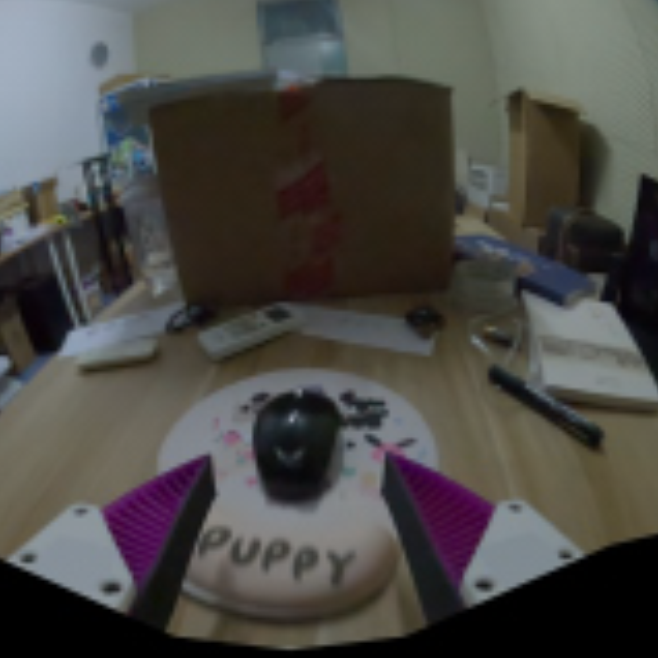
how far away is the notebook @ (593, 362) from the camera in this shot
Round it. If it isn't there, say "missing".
~33 cm
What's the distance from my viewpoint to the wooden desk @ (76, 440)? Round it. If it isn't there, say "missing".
~29 cm
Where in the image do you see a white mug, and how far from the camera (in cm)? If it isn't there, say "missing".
missing
